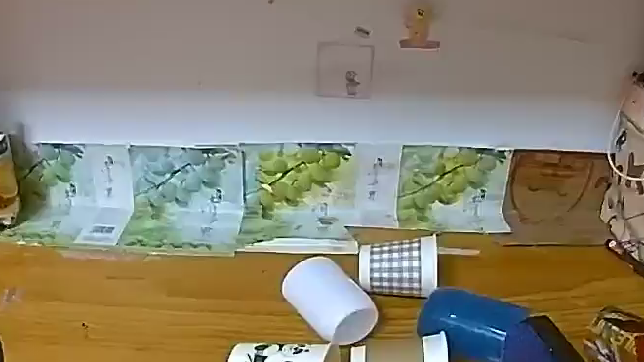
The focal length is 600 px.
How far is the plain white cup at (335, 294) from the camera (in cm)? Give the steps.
Real span ≈ 6.1 cm
Opposite edges: (308, 322), (352, 279)
Apparent span = √((352 - 308)² + (322 - 279)²) = 62 px
Distance from the camera = focal length · real span / apparent span = 600 · 6.1 / 62 = 59.0 cm
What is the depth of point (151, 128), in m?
0.78
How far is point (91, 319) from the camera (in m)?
0.61
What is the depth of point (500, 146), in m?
0.75
